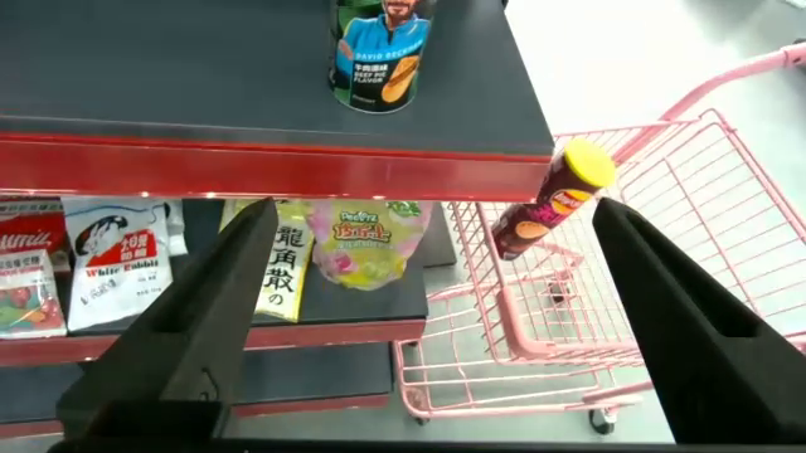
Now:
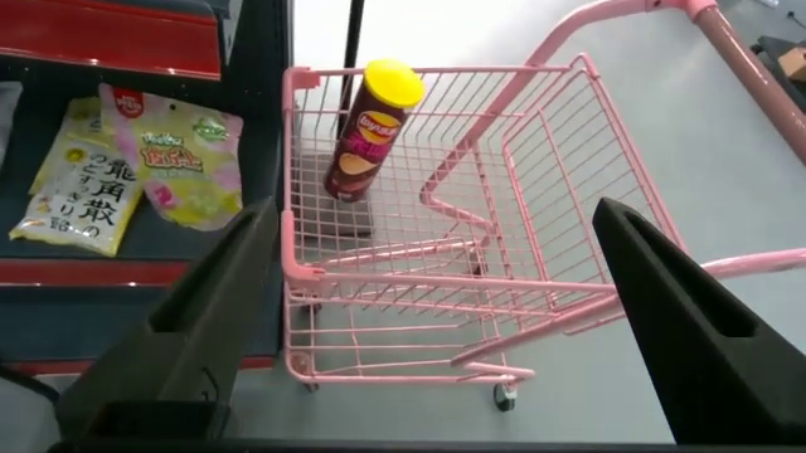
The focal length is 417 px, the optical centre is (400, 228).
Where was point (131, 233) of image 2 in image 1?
[305, 297]
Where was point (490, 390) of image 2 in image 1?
[586, 415]
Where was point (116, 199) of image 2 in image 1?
[291, 266]
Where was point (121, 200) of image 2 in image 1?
[295, 267]
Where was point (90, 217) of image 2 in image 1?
[273, 285]
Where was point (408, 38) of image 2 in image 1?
hidden
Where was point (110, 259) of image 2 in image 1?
[292, 324]
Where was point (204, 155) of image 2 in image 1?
[395, 229]
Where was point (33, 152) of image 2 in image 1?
[207, 224]
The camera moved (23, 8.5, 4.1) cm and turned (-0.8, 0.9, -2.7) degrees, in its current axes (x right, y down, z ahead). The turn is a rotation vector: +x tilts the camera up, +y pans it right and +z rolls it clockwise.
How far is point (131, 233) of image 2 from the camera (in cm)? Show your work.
In image 1: (305, 297)
Lens distortion: small
With the camera's turn undone = (305, 297) rotated by (0.8, -0.9, 2.7) degrees = (295, 287)
Shift in x = 295 - 131 = 164 px
Pixels from centre = 295 - 400 = -105 px
Depth = (focal length × move right - pixels from centre × move ahead) / shift = (417 × 23 - (-105) × 4.1) / 164 = (9591 - (-430.5)) / 164 = 10021.5 / 164 = 61.1 cm
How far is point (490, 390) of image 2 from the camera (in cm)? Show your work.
In image 1: (586, 415)
Lens distortion: small
With the camera's turn undone = (586, 415) rotated by (0.8, -0.9, 2.7) degrees = (568, 415)
Shift in x = 568 - 490 = 78 px
Pixels from centre = 568 - 400 = 168 px
Depth = (focal length × move right - pixels from centre × move ahead) / shift = (417 × 23 - 168 × 4.1) / 78 = (9591 - 688.8) / 78 = 8902.2 / 78 = 114.1 cm
